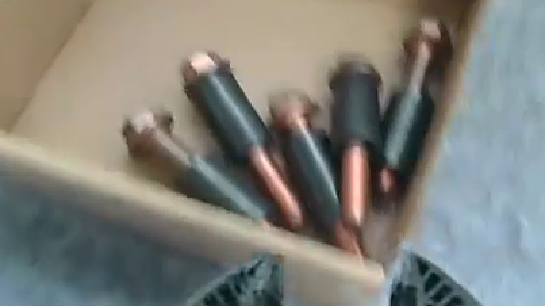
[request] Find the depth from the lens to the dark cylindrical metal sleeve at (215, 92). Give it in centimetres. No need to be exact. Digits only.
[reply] 22
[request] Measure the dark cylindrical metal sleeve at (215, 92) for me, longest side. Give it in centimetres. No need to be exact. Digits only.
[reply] 3
